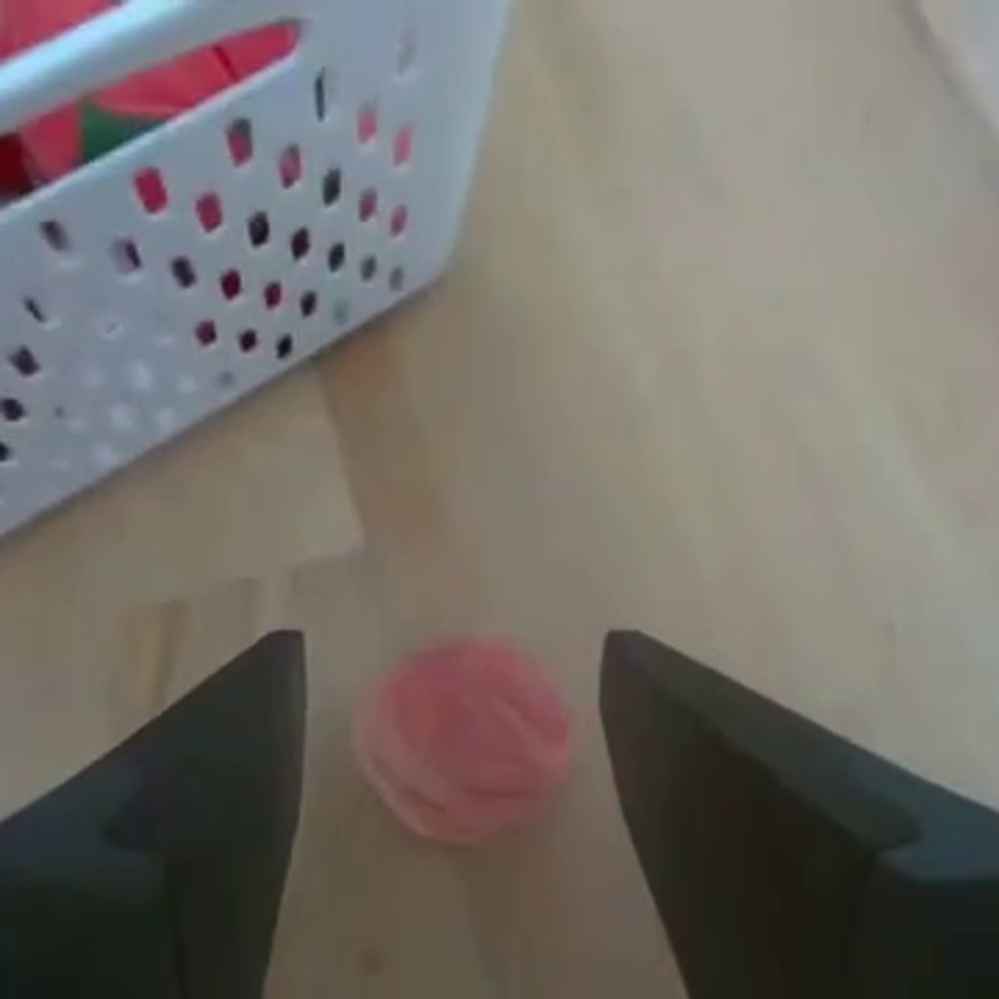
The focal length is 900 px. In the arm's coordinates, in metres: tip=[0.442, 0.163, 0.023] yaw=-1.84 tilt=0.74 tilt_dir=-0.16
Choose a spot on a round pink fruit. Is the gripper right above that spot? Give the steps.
Round pink fruit: pixel (467, 736)
Spot straight below the gripper: (471, 700)
Error right in the picture ≈ -0.001 m
Error up in the picture ≈ -0.005 m
Picture right, in the arm's axes = (cos(yaw), sin(yaw)) = (cos(-1.84), sin(-1.84)) = (-0.266, -0.964)
Picture up, in the arm's axes = (-sin(yaw), cos(yaw)) = (0.964, -0.266)
Move = error right × picture right + error up × picture up = -0.001 × (-0.266, -0.964) + (-0.005) × (0.964, -0.266) = (-0.005, 0.002) m
New position = tip + move = (0.442, 0.163) + (-0.005, 0.002) = (0.437, 0.165) m
Distance to move = √((-0.005)² + 0.002²) = 0.005 m
Lined up (within 0.02 m)? 0.005 < 0.02, so yes
